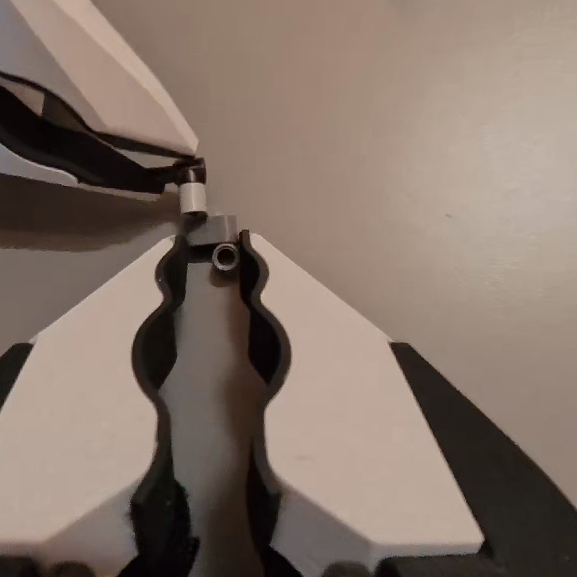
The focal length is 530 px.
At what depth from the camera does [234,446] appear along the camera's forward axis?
0.146m

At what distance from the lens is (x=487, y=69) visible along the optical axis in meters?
0.159

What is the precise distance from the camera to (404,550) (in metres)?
0.065

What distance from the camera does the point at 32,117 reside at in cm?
13.3

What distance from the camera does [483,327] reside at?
14.7 centimetres

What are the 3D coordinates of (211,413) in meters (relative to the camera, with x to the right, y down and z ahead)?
(-0.023, 0.035, 0.148)

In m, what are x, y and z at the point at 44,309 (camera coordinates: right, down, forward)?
(-0.078, 0.007, 0.159)

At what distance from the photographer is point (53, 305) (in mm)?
158

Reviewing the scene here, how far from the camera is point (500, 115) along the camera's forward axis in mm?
157

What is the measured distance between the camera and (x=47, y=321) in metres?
0.158

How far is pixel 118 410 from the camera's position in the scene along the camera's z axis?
0.254ft
